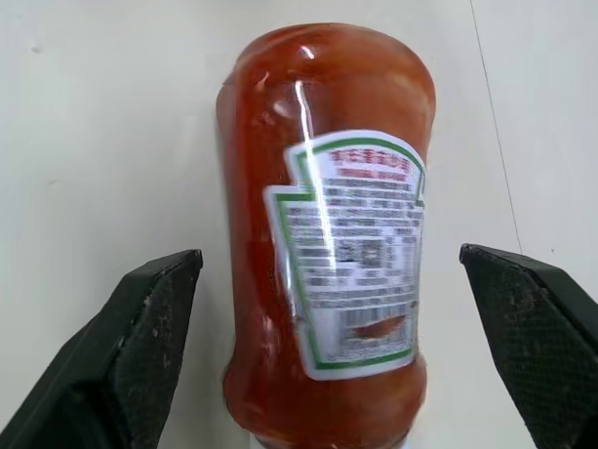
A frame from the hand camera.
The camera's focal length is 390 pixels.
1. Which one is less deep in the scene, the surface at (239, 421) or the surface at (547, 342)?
Looking at the surface at (239, 421) and the surface at (547, 342), the camera sits closer to the surface at (547, 342).
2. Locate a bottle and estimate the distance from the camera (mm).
(323, 234), 87 millimetres
